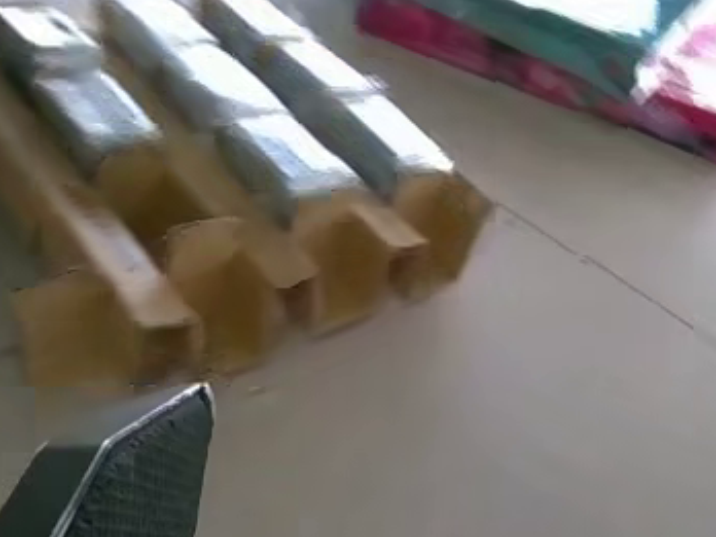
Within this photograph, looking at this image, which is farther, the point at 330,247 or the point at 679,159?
the point at 679,159

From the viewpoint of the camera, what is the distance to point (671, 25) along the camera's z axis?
1.362ft

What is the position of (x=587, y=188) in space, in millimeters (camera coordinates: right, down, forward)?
(114, -39, 402)

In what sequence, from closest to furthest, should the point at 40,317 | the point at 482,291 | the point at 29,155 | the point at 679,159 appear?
1. the point at 40,317
2. the point at 29,155
3. the point at 482,291
4. the point at 679,159

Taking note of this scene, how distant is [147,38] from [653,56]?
0.770 ft

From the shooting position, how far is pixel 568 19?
0.411 m

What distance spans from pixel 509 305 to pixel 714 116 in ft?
0.620

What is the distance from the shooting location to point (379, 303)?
291 mm

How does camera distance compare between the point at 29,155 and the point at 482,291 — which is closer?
the point at 29,155

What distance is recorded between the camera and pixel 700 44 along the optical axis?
472 mm

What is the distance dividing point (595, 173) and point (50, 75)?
0.840ft

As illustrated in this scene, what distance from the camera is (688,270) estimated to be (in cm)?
36.4

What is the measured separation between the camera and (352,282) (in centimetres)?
28.5

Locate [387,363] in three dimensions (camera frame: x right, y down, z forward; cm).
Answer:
(1.1, 3.4, 28.7)

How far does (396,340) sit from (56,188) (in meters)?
0.124

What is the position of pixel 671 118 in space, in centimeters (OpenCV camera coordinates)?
(16.9, -8.1, 43.7)

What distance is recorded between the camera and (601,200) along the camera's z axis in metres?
0.397

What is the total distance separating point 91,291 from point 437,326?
0.126 metres

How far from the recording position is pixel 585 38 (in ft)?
1.345

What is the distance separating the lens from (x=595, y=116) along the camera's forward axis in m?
0.459

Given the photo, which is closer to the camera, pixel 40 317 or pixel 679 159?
pixel 40 317

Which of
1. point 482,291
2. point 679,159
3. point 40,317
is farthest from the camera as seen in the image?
point 679,159

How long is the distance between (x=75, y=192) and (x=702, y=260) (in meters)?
0.273
